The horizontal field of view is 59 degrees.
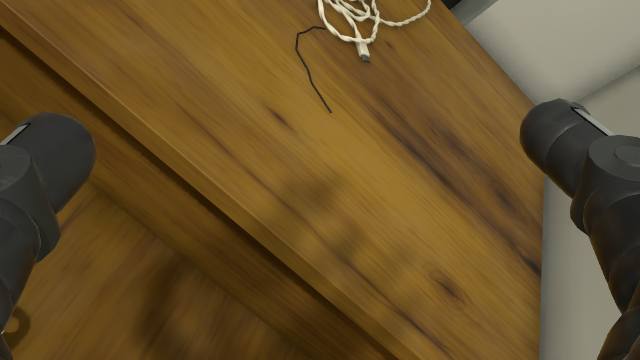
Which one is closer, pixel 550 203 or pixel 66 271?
pixel 66 271

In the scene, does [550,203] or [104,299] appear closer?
[104,299]

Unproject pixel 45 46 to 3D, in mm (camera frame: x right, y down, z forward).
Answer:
(-162, -79, 337)

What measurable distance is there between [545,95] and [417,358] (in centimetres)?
51.6

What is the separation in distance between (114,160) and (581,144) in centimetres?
38.8

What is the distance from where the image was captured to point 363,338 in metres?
0.489

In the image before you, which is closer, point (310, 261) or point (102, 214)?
point (310, 261)

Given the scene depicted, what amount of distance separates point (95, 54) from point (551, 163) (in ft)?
1.000

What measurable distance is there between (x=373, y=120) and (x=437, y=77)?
16.3 cm

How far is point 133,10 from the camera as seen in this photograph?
388mm

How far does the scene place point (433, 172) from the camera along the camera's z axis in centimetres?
54.7

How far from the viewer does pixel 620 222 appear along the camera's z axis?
9.9cm

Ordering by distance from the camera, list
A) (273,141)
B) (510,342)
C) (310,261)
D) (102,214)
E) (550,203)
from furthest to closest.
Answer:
(550,203) → (510,342) → (102,214) → (273,141) → (310,261)

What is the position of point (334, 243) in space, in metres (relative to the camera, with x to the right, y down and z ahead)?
(0.010, 0.046, 0.413)

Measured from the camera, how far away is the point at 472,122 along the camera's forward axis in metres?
0.652

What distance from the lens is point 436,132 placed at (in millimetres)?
587

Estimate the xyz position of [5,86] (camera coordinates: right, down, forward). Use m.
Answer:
(-0.235, -0.070, 0.426)

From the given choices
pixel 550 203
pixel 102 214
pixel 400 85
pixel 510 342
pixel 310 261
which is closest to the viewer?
pixel 310 261

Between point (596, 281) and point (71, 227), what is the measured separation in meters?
0.467

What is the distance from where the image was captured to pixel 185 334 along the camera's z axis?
1.526ft

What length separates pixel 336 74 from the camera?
515mm

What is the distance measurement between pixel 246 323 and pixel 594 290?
323 millimetres

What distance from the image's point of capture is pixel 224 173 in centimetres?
37.5
